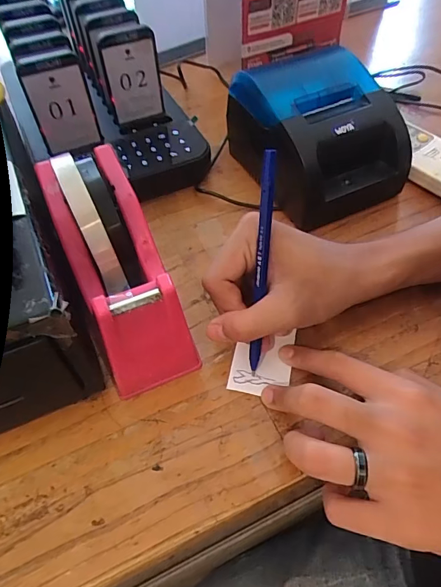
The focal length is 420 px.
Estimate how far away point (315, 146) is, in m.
0.326
